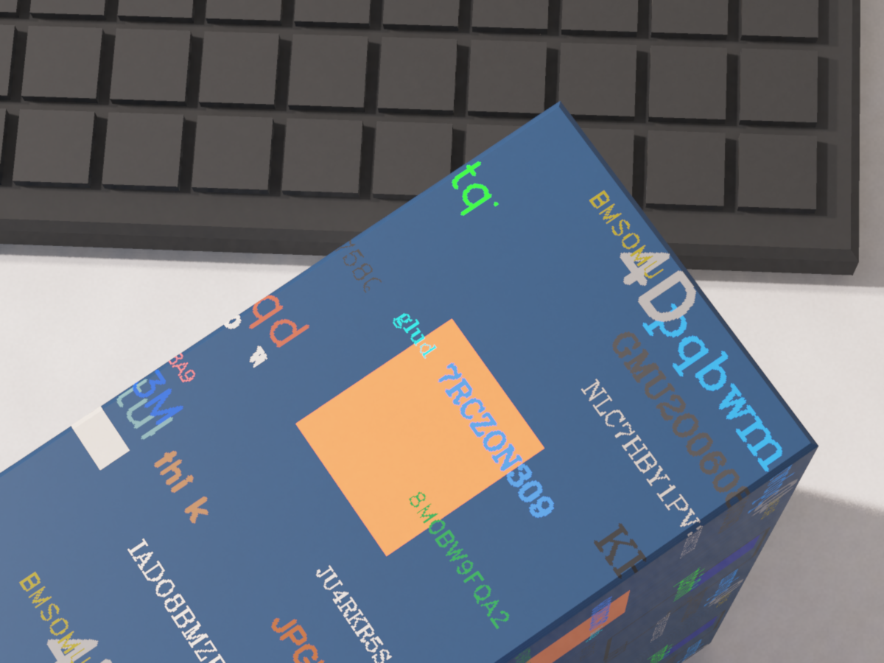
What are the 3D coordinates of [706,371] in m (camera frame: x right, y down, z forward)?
(0.033, 0.005, 0.289)

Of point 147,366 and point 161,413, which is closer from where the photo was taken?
point 161,413

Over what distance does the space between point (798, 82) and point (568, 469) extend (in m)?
0.219

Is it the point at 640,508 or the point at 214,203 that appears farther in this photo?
the point at 214,203

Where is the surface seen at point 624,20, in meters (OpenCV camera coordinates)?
(0.039, -0.066, 0.492)

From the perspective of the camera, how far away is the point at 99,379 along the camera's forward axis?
0.494 m

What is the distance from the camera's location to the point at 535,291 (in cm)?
29.3

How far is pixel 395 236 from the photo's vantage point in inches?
11.64

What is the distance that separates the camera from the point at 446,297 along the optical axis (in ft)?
0.963

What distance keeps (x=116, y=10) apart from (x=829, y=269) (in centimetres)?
16.2

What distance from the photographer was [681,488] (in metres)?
0.286

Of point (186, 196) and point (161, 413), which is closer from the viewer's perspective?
point (161, 413)

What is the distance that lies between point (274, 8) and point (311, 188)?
0.042 meters

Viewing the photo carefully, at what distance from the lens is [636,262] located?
294mm

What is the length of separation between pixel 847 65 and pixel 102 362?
0.170m

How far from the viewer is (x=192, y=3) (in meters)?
0.497

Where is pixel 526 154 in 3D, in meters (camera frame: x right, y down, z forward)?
(0.011, -0.023, 0.298)

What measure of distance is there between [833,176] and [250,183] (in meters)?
0.122

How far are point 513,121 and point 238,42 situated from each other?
0.061m

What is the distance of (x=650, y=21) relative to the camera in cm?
49.5

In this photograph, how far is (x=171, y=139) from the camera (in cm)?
48.9
